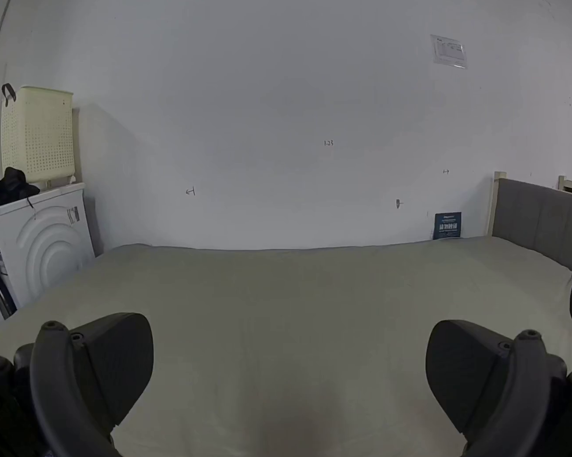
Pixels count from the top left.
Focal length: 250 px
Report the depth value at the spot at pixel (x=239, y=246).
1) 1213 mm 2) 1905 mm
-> 1
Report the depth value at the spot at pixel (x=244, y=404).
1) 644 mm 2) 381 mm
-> 2
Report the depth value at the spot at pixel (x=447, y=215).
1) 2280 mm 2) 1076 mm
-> 2
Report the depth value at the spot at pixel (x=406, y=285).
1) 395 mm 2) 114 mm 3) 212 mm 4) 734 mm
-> 4
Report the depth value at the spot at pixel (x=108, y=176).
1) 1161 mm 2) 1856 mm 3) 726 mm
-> 1
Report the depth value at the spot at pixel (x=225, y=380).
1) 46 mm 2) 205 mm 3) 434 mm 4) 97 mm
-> 3
